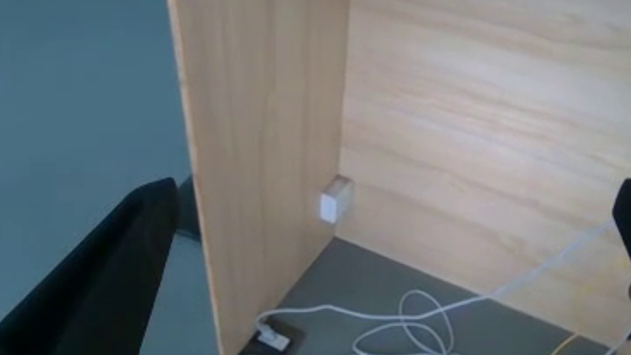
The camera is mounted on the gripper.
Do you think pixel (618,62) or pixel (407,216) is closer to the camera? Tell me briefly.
Pixel (618,62) is closer to the camera.
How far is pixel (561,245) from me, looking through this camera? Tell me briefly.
The camera is 1144 mm from pixel (561,245).
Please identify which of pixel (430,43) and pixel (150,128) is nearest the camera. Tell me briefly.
Pixel (430,43) is nearer.
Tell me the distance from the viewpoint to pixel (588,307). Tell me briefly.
It's roughly 1195 mm from the lens.
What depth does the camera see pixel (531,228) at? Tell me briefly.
Somewhere near 1155 mm.
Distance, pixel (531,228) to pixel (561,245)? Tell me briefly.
Close to 70 mm.
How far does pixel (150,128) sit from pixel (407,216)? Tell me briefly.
That's roughly 887 mm.
